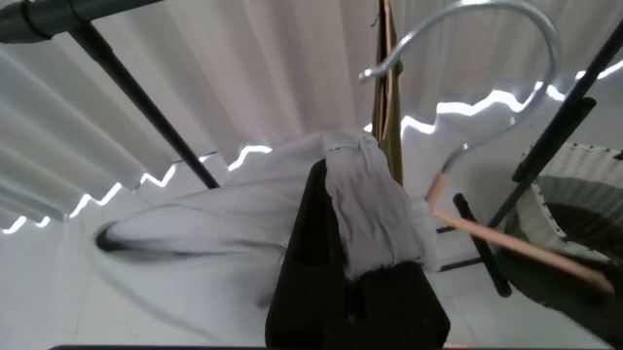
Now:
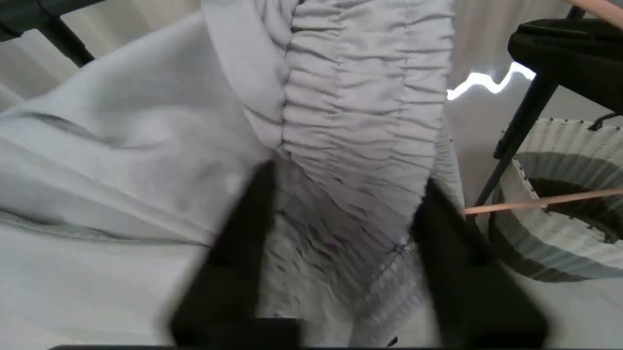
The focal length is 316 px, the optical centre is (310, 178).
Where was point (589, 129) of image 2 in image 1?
[615, 158]
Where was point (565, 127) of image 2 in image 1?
[589, 154]
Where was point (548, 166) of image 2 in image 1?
[568, 192]
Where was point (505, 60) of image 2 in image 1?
[531, 79]
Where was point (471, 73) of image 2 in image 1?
[493, 91]
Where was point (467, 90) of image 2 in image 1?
[487, 108]
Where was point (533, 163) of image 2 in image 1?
[552, 188]
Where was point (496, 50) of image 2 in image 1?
[521, 68]
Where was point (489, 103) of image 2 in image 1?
[509, 122]
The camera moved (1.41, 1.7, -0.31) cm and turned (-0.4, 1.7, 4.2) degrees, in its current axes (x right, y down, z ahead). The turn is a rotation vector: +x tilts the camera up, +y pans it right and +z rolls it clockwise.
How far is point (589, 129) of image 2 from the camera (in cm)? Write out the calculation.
Match in image 1: (615, 158)
Lens distortion: small
With the camera's turn undone = (615, 158) rotated by (0.4, -1.7, -4.2) degrees = (595, 135)
Disparity in x = 595 − 589 = 6 px, too small to triangulate
Depth by eye ≈ 85.3 cm
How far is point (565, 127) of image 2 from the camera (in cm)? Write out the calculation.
Match in image 1: (589, 154)
Lens distortion: small
With the camera's turn undone = (589, 154) rotated by (0.4, -1.7, -4.2) degrees = (570, 133)
Disparity in y = 133 − 127 = 6 px, too small to triangulate
Depth by eye ≈ 88.6 cm
